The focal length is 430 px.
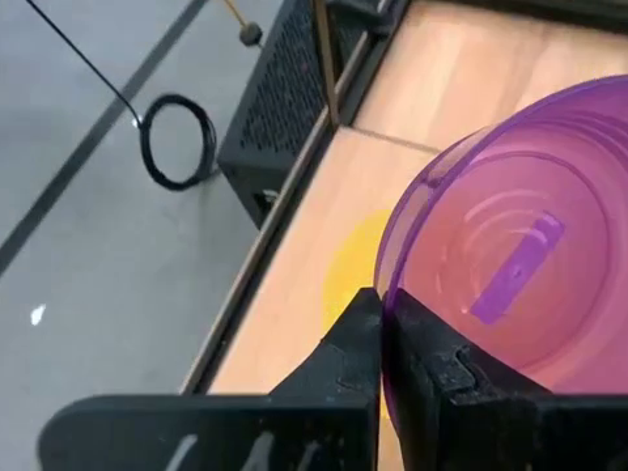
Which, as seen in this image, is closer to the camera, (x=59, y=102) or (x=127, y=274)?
(x=127, y=274)

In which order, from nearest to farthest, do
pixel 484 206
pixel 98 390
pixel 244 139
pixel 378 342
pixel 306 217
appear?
pixel 378 342 → pixel 484 206 → pixel 306 217 → pixel 244 139 → pixel 98 390

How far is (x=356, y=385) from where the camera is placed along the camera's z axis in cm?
6.1

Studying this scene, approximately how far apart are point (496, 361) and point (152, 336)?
1256 millimetres

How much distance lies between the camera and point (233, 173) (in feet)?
2.33

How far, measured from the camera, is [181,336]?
1186 millimetres

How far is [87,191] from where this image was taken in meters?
1.43

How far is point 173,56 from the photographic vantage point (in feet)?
5.23

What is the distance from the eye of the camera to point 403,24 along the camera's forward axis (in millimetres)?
392

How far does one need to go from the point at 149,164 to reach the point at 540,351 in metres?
1.22

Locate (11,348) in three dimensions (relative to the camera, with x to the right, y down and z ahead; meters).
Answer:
(-0.852, 0.321, 1.254)

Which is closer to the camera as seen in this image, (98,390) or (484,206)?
(484,206)

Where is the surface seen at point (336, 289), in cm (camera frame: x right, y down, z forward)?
(1.3, 3.0, 23.0)

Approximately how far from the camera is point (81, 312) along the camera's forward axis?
126.4 cm

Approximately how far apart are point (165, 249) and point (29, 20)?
129.7 cm

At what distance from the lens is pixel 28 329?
127.0 centimetres

